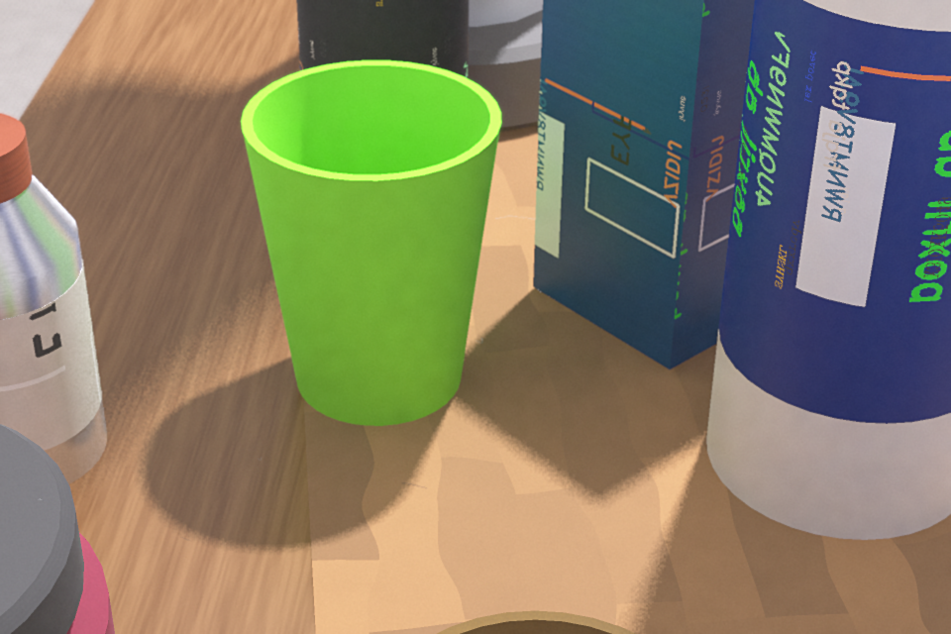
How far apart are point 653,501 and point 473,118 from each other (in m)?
0.121

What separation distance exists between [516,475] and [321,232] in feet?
0.296

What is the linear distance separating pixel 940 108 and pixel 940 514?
0.429 feet

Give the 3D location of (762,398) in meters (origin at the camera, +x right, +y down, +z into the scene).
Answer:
(0.077, 0.022, 0.448)

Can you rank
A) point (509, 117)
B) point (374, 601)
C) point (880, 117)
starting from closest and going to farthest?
point (880, 117) → point (374, 601) → point (509, 117)

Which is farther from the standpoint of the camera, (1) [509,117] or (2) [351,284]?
(1) [509,117]

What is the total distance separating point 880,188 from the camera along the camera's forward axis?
1.304 feet

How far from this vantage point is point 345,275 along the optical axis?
18.11 inches

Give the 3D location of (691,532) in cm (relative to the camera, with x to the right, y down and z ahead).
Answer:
(5.9, 5.9, 45.9)

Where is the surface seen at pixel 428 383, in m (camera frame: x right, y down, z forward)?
(-0.014, 0.020, 0.493)

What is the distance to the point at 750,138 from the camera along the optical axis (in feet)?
1.386

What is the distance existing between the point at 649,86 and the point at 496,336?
3.97 inches

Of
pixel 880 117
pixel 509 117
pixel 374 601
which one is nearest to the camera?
pixel 880 117

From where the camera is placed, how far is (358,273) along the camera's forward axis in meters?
0.459

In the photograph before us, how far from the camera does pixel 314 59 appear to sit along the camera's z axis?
56.9cm

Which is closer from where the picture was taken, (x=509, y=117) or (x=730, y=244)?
(x=730, y=244)

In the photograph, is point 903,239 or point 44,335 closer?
point 903,239

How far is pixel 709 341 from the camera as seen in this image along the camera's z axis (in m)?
0.529

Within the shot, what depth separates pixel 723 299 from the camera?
0.460 metres

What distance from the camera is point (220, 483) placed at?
475 millimetres

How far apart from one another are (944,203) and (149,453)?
9.19 inches

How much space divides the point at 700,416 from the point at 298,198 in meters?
0.141

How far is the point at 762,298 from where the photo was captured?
0.434m
